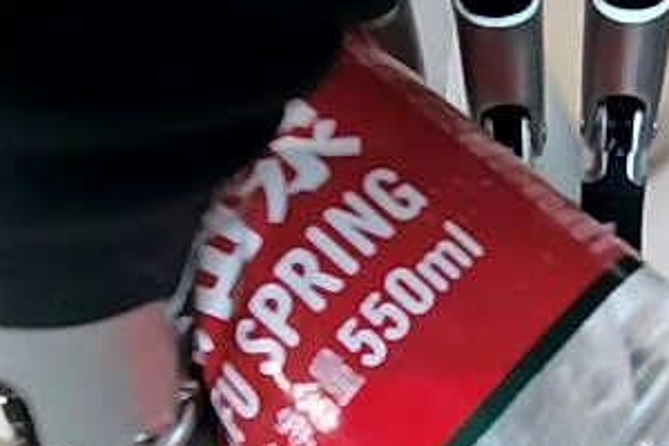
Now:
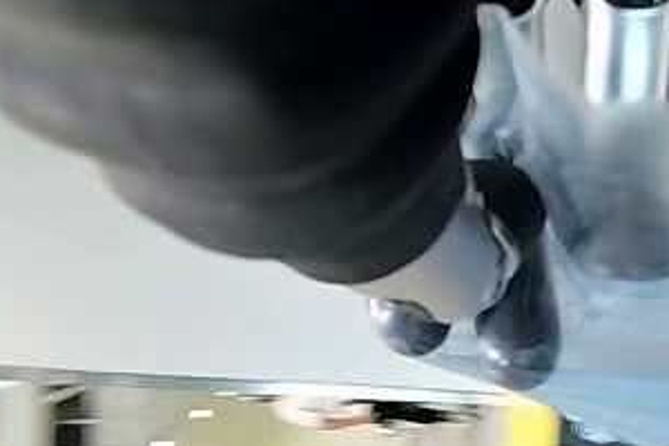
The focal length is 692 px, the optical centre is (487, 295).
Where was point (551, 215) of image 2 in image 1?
hidden
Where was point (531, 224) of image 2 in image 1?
moved
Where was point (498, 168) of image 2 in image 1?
hidden
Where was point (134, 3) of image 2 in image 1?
on the gripper
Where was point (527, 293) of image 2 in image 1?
moved
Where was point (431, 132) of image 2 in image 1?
on the gripper
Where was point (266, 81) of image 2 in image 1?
on the gripper
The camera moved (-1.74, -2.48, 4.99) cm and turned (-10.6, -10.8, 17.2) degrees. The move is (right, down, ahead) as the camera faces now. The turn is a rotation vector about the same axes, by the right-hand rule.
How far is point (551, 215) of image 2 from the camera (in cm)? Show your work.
Same point in image 1: hidden, so can't triangulate
Depth ≈ 13.3 cm
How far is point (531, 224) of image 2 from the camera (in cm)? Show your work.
Same point in image 1: it moved, so can't triangulate
Depth ≈ 11.9 cm
